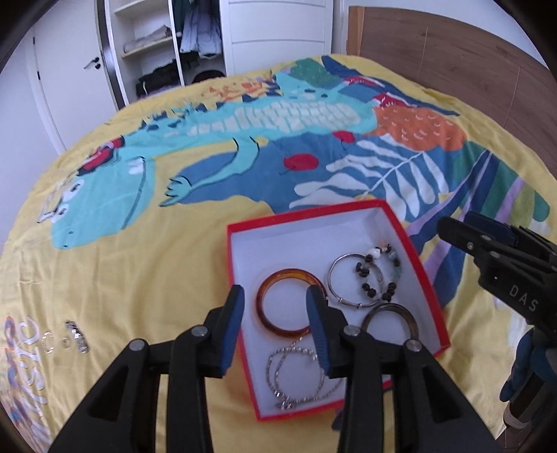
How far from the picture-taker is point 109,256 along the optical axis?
0.25 m

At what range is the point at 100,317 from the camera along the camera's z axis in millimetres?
197

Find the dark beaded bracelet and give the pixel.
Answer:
(377, 276)

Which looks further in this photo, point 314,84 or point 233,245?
point 314,84

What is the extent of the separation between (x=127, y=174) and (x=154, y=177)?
9.6 cm

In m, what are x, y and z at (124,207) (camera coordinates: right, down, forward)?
(-0.271, -0.049, 0.312)

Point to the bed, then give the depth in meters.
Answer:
(146, 244), 0.262 meters

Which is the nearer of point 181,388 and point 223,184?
point 181,388

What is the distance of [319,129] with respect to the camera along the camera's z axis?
1.385ft

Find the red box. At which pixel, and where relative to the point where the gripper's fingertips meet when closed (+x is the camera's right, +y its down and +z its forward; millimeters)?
[411, 251], offset (158, -16, 83)

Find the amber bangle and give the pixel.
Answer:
(291, 305)

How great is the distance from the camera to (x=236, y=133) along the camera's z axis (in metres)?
0.42

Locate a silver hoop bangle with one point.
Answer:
(354, 280)

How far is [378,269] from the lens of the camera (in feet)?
0.76

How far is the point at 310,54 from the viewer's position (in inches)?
40.62

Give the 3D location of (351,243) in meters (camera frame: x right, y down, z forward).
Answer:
(0.094, 0.011, 0.255)

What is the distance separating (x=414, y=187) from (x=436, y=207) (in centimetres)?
5.2

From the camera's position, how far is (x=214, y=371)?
6.5 centimetres

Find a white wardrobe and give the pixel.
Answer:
(167, 45)

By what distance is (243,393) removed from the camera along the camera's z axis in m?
0.16

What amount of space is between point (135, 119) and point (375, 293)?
2.890 feet

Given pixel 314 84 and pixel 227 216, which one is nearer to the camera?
pixel 227 216

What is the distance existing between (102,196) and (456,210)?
0.68 meters
